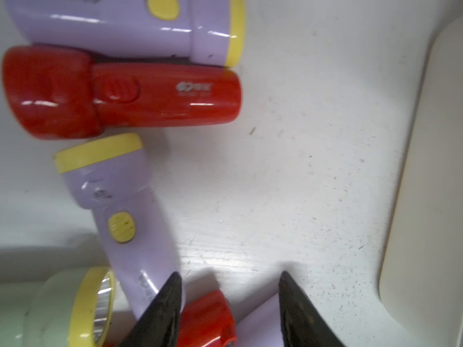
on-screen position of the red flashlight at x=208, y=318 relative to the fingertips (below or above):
below
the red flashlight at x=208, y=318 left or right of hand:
left
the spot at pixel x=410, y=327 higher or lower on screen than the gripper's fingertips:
lower
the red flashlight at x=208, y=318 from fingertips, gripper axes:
16 mm left / 73 mm down / 22 mm forward
